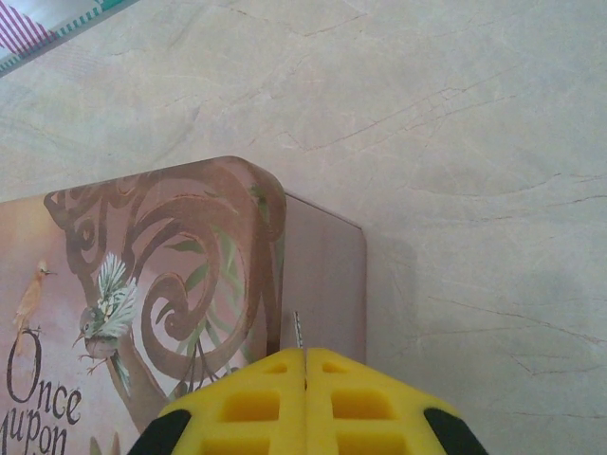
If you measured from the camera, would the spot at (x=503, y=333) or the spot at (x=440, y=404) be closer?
The spot at (x=440, y=404)
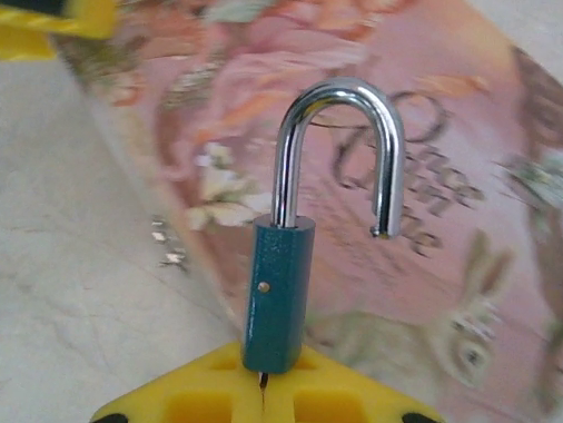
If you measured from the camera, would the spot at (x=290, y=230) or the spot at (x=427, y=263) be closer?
The spot at (x=290, y=230)
